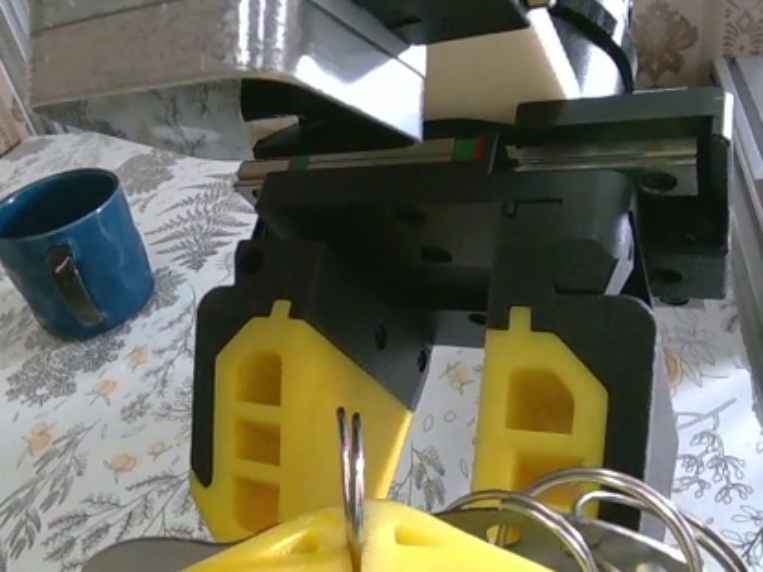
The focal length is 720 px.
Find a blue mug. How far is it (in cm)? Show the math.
Pixel: (67, 240)
Edges: (14, 284), (133, 225)
Size in pixels = √((133 − 14)² + (284 − 225)²) = 133 px
Real size ≈ 8.2 cm
Depth = focal length × real size / size in pixels = 720 × 8.2 / 133 = 44.4 cm
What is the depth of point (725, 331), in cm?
37.1
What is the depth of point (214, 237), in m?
0.556
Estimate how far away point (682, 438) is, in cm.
32.2
